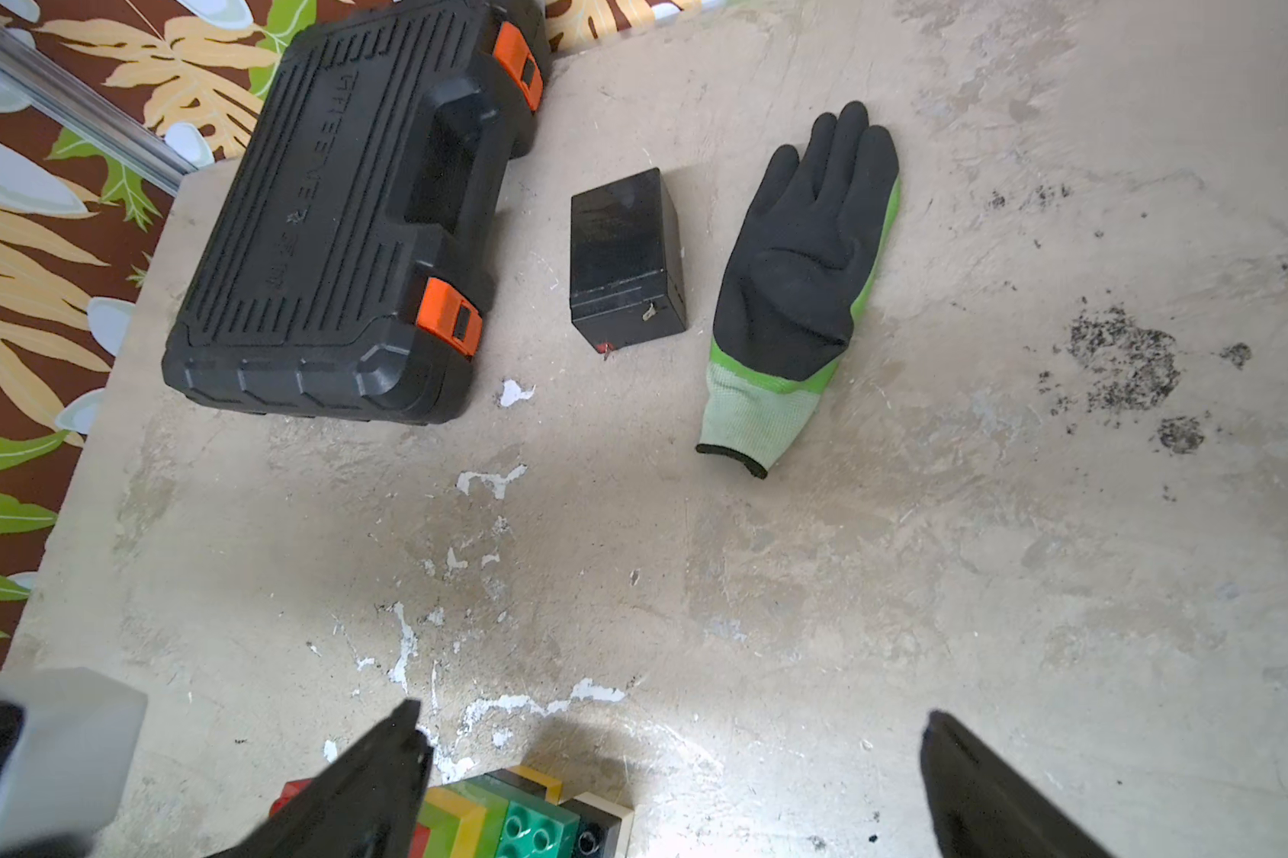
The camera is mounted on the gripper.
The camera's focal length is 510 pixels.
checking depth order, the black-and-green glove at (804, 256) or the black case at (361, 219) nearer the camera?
black-and-green glove
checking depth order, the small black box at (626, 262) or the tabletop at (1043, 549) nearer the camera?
tabletop
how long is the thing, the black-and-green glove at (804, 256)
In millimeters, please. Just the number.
242
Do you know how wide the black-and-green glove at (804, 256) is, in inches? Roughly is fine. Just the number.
4
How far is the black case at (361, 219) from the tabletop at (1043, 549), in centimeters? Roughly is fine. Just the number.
50
